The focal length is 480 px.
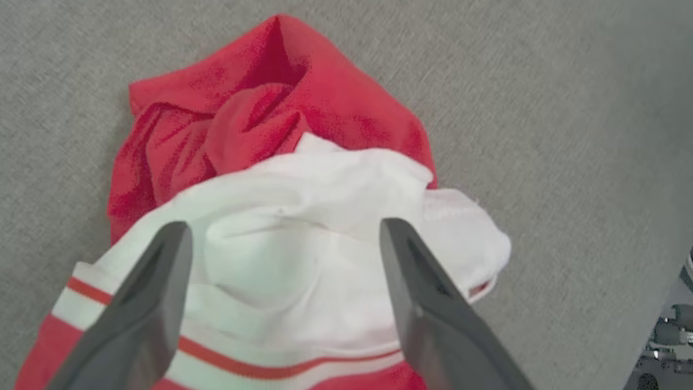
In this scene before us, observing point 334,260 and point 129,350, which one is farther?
point 334,260

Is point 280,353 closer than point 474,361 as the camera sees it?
No

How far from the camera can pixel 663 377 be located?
0.488 metres

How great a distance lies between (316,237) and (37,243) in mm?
127

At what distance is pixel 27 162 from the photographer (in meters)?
0.185

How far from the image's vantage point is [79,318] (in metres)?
0.133

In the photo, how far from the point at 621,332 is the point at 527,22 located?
17.3cm

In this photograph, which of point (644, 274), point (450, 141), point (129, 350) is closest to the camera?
point (129, 350)

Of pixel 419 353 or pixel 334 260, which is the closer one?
pixel 419 353

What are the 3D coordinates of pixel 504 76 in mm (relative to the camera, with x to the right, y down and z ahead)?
(82, -62, 257)

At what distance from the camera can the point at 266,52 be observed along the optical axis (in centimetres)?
19.0

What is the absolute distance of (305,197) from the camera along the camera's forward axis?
13.1 centimetres

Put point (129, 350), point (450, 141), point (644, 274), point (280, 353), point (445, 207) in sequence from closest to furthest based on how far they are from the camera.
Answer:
point (129, 350) → point (280, 353) → point (445, 207) → point (450, 141) → point (644, 274)

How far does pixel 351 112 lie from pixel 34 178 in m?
0.136

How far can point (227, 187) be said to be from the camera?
13.0cm

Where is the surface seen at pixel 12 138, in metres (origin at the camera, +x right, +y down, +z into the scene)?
(-0.140, -0.024, 0.185)

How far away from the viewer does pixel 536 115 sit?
0.260 meters

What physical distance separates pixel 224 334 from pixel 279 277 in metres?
0.020

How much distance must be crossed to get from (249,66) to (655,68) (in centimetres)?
24.7

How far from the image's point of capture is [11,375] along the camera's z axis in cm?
17.0

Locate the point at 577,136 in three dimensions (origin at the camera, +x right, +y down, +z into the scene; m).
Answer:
(0.123, -0.032, 0.268)

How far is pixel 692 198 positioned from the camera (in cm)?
29.6
